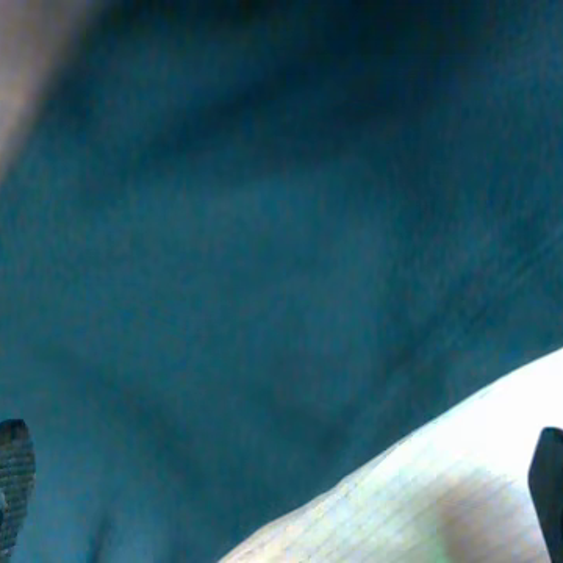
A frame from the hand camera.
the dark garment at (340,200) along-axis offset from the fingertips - 52 mm.
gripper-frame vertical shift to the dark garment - Up: 36 mm.
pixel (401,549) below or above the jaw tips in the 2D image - Below.
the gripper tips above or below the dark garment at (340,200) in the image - Below.
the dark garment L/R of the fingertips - Right.
